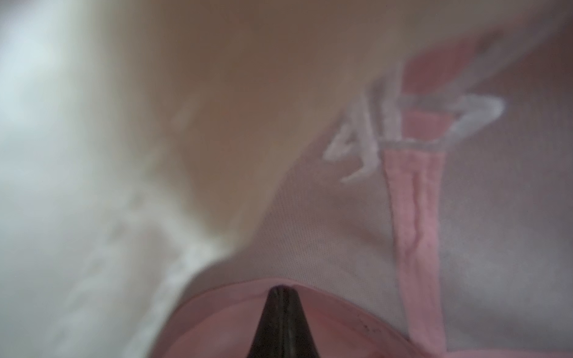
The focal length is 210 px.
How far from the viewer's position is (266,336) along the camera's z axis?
65mm

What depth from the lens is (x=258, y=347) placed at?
0.200 ft

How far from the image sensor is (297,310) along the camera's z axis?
7.7 centimetres

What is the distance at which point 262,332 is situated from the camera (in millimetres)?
67
